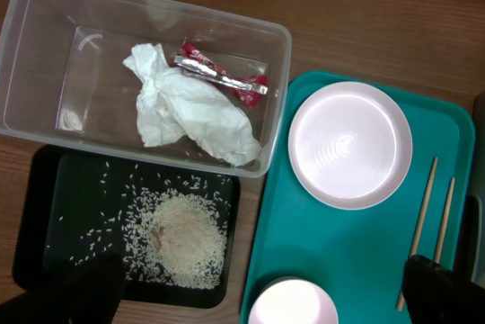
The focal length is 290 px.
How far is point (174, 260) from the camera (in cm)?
41.5
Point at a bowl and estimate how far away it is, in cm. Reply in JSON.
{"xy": [350, 134], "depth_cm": 44.4}
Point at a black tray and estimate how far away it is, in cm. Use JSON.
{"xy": [73, 189], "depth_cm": 40.7}
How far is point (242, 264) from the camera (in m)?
0.425
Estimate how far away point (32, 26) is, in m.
0.345
